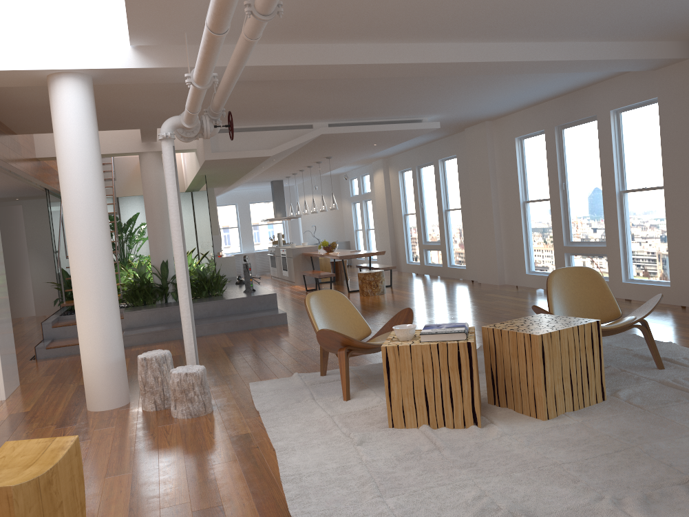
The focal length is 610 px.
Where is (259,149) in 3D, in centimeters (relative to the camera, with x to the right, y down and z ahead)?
(-115, -149, 828)

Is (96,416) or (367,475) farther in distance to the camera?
(96,416)

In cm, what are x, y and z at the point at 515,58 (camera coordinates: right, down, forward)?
(159, -187, 570)

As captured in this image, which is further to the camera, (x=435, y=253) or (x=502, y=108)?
(x=435, y=253)

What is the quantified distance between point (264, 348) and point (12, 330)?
2496 millimetres

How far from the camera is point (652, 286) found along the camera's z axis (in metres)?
7.17

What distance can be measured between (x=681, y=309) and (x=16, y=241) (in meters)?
11.8

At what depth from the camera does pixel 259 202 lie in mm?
18250

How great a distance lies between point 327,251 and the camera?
12682 mm

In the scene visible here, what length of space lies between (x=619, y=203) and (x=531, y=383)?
15.6ft

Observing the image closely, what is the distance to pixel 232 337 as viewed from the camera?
7.56m

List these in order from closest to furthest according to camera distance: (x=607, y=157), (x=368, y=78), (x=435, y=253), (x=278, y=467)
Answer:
(x=278, y=467) < (x=368, y=78) < (x=607, y=157) < (x=435, y=253)

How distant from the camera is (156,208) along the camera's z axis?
8865 mm

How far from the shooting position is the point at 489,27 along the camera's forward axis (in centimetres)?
513

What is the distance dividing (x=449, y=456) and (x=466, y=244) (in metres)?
8.40

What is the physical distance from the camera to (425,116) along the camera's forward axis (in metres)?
8.91

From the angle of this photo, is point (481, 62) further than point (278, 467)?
Yes

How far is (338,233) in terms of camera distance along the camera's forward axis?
18.3 metres

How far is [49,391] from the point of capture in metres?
5.61

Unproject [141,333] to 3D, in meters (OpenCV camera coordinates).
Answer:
(-2.56, 0.94, 7.68)

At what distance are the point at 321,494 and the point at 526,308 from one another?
5275mm

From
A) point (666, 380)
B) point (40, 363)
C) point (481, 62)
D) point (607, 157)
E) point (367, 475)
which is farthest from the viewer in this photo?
point (607, 157)

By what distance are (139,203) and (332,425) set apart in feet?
33.7
